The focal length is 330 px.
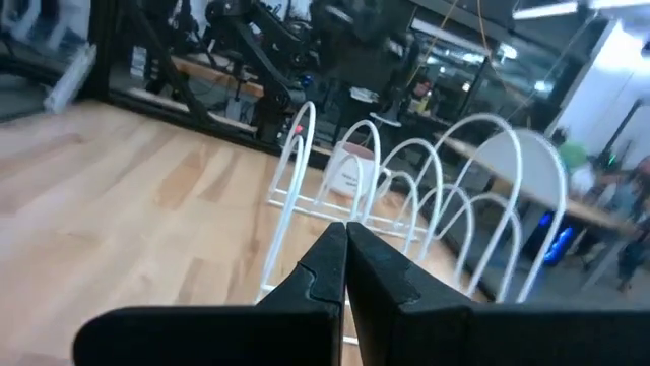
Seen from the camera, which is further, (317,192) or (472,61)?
(472,61)

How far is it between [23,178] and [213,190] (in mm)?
220

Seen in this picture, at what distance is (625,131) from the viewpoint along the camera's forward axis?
134.58 inches

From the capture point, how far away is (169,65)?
27.19 inches

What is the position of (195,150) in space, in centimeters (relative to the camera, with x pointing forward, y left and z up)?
(62.5, 24.0, 5.6)

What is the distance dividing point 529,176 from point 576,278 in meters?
3.622

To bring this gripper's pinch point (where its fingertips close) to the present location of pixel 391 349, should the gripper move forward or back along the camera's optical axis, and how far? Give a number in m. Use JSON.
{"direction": "back", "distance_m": 0.047}

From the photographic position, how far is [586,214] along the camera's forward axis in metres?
2.564

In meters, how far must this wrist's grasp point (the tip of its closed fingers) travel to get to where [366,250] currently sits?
0.026

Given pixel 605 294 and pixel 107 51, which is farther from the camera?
pixel 605 294

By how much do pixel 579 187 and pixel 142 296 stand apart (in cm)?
362.7

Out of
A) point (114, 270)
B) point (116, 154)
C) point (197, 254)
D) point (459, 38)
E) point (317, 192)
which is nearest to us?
point (114, 270)

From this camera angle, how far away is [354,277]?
8.8 cm

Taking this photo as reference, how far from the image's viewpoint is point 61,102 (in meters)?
0.592

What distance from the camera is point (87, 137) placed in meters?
0.522

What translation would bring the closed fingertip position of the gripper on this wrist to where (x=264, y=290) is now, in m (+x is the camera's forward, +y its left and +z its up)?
(0.235, 0.071, -0.095)

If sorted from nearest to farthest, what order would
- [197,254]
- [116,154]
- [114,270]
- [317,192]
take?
1. [114,270]
2. [197,254]
3. [116,154]
4. [317,192]

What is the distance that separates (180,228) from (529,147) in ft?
1.392

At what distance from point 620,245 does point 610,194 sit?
0.478 meters

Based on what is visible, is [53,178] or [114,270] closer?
[114,270]

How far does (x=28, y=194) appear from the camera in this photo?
35.4cm

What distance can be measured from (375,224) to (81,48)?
2.140 ft

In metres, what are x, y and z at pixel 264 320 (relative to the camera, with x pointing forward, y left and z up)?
(0.035, 0.006, -0.015)

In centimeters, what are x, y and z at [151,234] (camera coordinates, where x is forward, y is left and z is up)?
(36.5, 18.9, -5.9)

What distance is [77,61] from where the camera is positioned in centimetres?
61.4

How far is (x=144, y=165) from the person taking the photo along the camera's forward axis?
19.93 inches

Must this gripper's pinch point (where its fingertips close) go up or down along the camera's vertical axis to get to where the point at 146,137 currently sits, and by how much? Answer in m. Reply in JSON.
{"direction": "up", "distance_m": 0.097}
